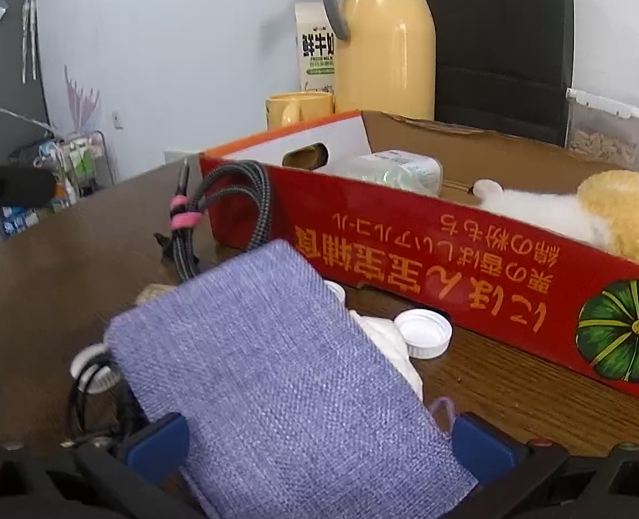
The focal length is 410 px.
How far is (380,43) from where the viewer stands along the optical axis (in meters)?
0.460

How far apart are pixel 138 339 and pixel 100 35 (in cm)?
181.1

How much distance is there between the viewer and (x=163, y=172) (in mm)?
525

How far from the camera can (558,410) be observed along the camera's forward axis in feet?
0.516

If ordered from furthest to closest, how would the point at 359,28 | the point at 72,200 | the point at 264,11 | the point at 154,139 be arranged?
the point at 72,200 → the point at 154,139 → the point at 264,11 → the point at 359,28

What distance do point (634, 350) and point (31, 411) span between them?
31.1cm

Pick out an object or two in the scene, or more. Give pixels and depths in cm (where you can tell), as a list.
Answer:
- red cardboard box (485,266): 18.6 cm
- plush toy (611,216): 16.0 cm
- purple fabric pouch (266,386): 14.5 cm
- coiled braided cable (234,206)

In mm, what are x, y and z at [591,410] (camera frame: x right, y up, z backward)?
(133, -68, -154)

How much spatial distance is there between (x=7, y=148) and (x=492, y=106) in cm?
275.0

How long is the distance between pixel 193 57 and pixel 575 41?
100.2cm

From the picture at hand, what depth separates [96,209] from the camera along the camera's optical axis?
16.81 inches

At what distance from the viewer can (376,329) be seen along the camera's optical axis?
17.9 centimetres

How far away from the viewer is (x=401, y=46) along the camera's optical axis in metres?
0.460

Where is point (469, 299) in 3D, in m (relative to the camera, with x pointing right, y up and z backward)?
(0.078, -0.019, -0.200)

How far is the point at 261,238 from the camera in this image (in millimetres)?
216

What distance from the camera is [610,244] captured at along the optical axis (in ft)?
0.517

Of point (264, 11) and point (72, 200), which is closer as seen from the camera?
point (264, 11)

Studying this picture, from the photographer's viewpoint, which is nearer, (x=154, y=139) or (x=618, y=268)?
(x=618, y=268)
